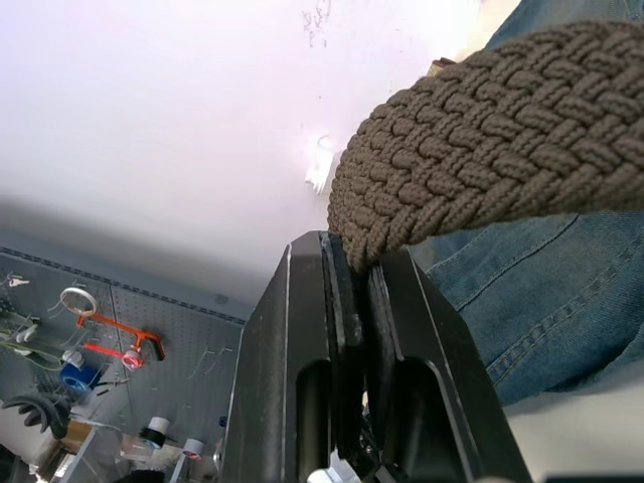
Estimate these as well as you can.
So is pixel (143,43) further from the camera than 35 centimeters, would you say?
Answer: yes
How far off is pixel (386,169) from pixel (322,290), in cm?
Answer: 2.5 centimeters
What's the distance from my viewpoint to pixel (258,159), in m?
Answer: 0.759 meters
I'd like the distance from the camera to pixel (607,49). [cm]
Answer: 6.3 centimeters
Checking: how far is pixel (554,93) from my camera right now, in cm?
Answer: 6.4 centimeters
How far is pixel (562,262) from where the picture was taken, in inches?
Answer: 8.6 inches
